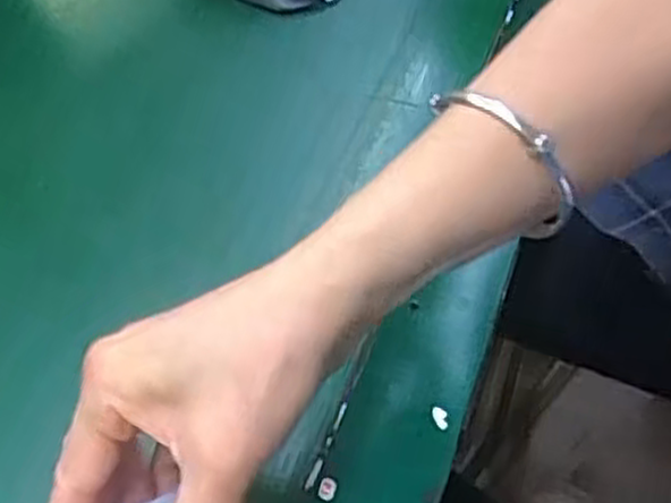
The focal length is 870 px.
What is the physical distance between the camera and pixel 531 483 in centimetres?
106.3

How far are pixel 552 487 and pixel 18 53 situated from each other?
0.807 metres

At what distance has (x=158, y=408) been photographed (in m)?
0.278

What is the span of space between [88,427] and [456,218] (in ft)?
0.452

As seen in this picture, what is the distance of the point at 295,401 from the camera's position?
270mm

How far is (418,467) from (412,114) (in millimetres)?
218

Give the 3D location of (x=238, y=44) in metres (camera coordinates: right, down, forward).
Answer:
(-0.062, -0.132, 0.550)

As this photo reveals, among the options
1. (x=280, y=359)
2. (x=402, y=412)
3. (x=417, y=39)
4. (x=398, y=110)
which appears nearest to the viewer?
(x=280, y=359)

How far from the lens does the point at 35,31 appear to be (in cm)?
53.5

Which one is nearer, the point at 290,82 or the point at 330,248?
the point at 330,248

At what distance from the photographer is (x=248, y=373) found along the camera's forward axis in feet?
0.873

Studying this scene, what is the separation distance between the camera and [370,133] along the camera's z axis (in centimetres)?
52.1

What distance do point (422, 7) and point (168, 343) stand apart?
0.444 m

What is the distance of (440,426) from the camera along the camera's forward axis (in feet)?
1.279

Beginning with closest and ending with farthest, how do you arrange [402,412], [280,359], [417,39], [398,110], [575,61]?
1. [280,359]
2. [575,61]
3. [402,412]
4. [398,110]
5. [417,39]

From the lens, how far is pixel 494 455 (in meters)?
1.058

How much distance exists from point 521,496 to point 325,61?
691mm

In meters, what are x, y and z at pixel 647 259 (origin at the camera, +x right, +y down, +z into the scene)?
(0.218, 0.005, 0.634)

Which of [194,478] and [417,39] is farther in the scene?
[417,39]

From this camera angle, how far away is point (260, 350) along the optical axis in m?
0.268

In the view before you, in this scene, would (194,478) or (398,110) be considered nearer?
(194,478)

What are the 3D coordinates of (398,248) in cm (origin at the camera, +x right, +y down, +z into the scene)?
(1.9, -0.1, 27.3)

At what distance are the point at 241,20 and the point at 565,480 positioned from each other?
728 millimetres
